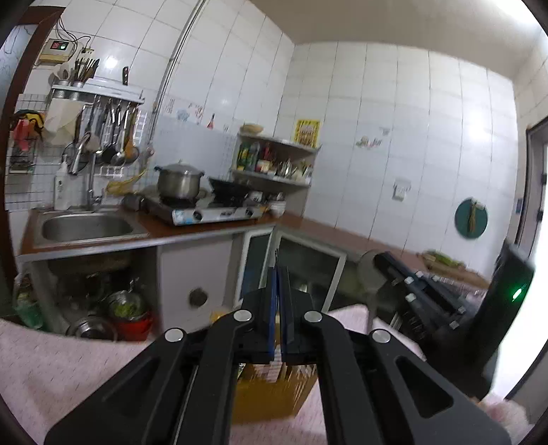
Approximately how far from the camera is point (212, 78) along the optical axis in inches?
52.88

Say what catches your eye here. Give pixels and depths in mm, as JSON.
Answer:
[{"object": "spoon", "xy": [367, 273], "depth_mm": 208}]

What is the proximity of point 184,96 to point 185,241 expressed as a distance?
99.7cm

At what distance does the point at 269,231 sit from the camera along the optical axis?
153.8 cm

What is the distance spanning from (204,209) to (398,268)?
1.02 meters

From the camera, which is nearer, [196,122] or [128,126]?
[128,126]

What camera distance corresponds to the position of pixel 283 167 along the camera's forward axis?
1834 mm

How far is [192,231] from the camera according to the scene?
0.97 meters

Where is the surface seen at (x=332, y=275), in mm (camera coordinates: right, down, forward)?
(383, 352, 1377)

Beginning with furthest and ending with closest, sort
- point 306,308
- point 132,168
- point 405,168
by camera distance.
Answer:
point 405,168
point 132,168
point 306,308

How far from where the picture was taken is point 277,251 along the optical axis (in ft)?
5.26

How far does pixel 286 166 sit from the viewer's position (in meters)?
1.83

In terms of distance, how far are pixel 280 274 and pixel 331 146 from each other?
197.5cm

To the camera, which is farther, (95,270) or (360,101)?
(360,101)

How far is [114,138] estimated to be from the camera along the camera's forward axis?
87.0 cm

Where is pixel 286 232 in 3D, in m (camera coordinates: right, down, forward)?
(0.084, 0.069, 1.526)

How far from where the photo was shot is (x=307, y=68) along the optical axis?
1.91 metres

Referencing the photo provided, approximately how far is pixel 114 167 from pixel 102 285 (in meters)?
0.65
